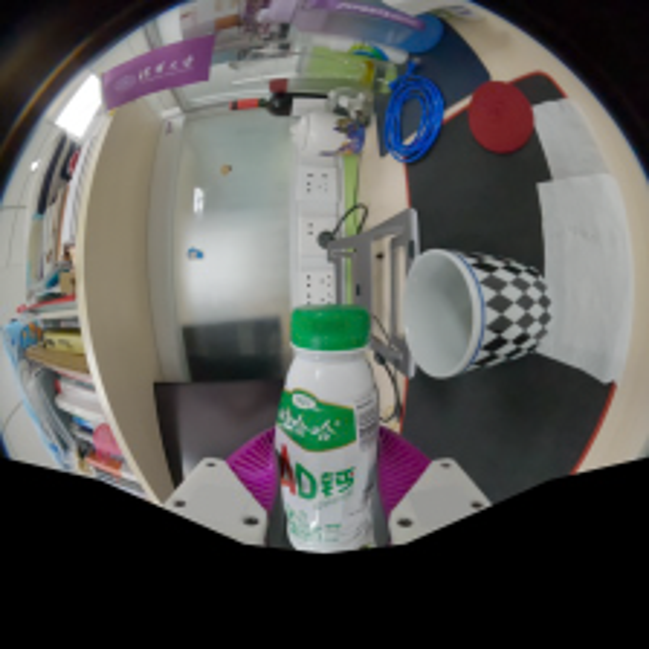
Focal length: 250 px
> Looking from the camera, how much further away is the spot at (302, 285) than the spot at (407, 418) in inches? Tell me briefly.
Something like 6.3 in.
> Looking from the camera, how much further away is the spot at (253, 137) than the bottle at pixel (328, 430) in inches? Tell me briefly.
Something like 14.4 in.
> Looking from the camera, how much further away is the spot at (273, 418) than the spot at (320, 380) in inches? Tell me briefly.
Something like 16.1 in.
> Compute the depth of the spot at (198, 453) in camera coordinates. Report lengths in inches. Tell me briefly.
17.9 in, roughly.
> Could you tell me how far apart the spot at (302, 285) and the bottle at pixel (328, 430) really are in inches? Answer in a sentence.
I'd say 17.8 in.
> Tell me the distance from the viewpoint to the spot at (224, 438). Report lengths in inches. Tell me briefly.
Looks like 18.6 in.
> Please compute the straight-line distance between the spot at (407, 418) and the spot at (273, 418). Report lengths in inches. Answer in a sentence.
I'd say 11.1 in.
